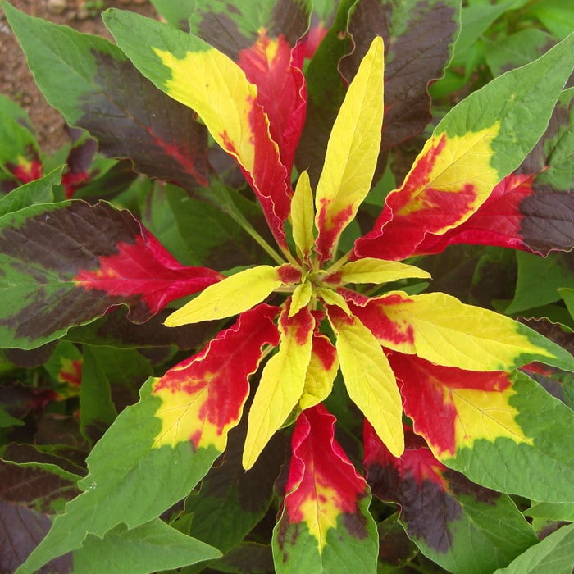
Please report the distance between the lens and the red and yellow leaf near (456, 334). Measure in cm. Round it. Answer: ~43 cm
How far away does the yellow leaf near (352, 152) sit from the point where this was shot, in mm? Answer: ~436 mm
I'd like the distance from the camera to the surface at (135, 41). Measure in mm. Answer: ~446 mm
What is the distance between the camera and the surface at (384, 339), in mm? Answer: ~449 mm
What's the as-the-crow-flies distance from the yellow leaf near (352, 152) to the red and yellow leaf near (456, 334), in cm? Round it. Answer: ~8 cm
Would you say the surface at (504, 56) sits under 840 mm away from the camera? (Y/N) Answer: Y
